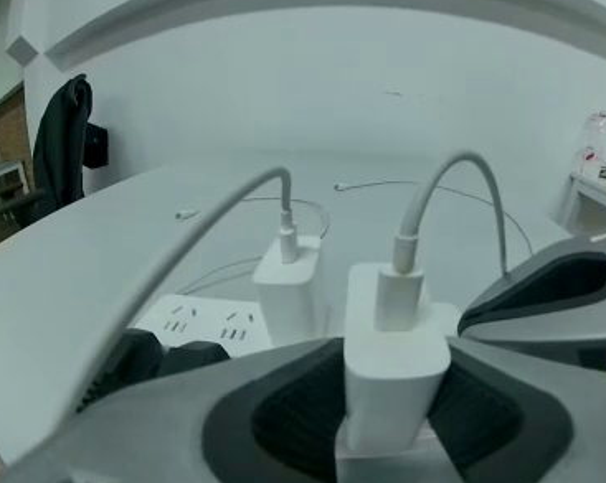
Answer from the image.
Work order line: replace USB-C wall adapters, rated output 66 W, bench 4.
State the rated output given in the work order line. The rated output is 66 W.
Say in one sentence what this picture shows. A grey and black gripper is at a white charger with a cable plugged into it, above a white table with a power strip.
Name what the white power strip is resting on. On the white table
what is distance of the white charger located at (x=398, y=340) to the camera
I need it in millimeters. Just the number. 83
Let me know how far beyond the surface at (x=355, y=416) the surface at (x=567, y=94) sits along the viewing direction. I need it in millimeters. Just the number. 422
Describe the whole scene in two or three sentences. A wide-angle view shows a white table against a pale wall, with a white power strip, two white power adapters and several cables on it. Grey and black gripper fingers fill the bottom of the view, around the nearer adapter. A black office chair stands at the left, and part of another piece of white furniture is at the right.
